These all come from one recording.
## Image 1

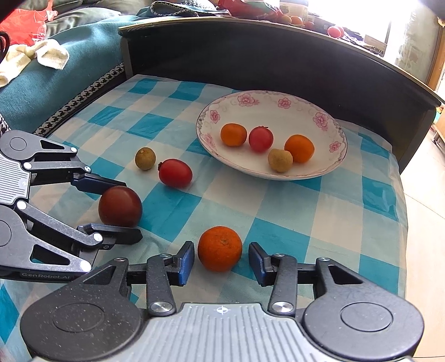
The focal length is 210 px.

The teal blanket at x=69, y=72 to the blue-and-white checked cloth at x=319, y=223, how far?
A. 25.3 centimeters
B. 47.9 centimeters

B

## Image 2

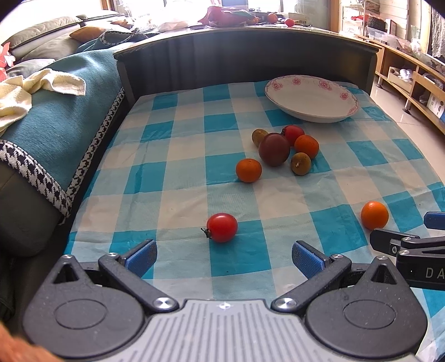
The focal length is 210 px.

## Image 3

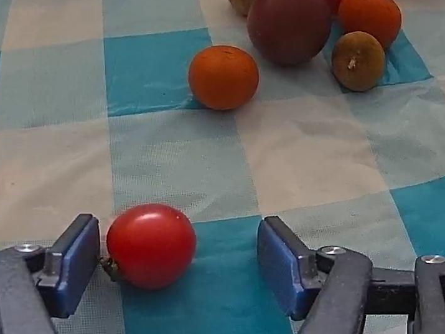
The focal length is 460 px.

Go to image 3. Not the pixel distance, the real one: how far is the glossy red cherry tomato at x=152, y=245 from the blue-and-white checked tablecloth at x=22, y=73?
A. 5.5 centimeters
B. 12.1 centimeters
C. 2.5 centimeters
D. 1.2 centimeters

B

